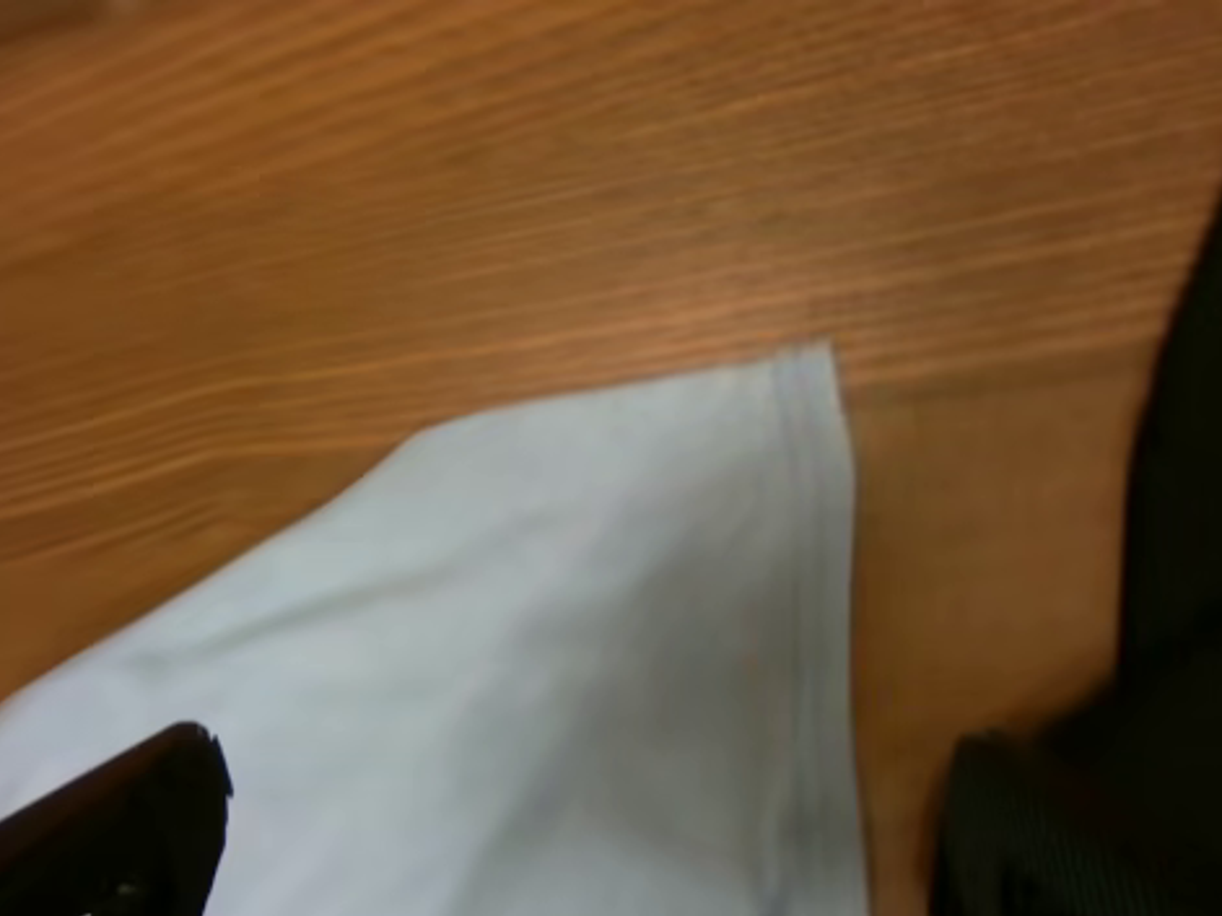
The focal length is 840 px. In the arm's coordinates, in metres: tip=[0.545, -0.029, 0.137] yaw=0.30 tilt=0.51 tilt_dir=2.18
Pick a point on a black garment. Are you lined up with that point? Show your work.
Black garment: at (1205, 808)
Spot straight below the gripper: (669, 617)
Error right in the image ≈ 0.126 m
Error up in the image ≈ -0.041 m
Image right, in the arm's axes = (cos(yaw), sin(yaw)) = (cos(0.30), sin(0.30)) = (0.955, 0.296)
Image up, in the arm's axes = (-sin(yaw), cos(yaw)) = (-0.296, 0.955)
Move = error right · image right + error up · image up = 0.126 · (0.955, 0.296) + (-0.041) · (-0.296, 0.955) = (0.132, -0.002) m
New position = tip + move = (0.545, -0.029) + (0.132, -0.002) = (0.677, -0.031) m
Length of the move = √(0.132² + (-0.002)²) = 0.132 m
Lined up (within 0.02 m)? 0.132 ≥ 0.02, so no
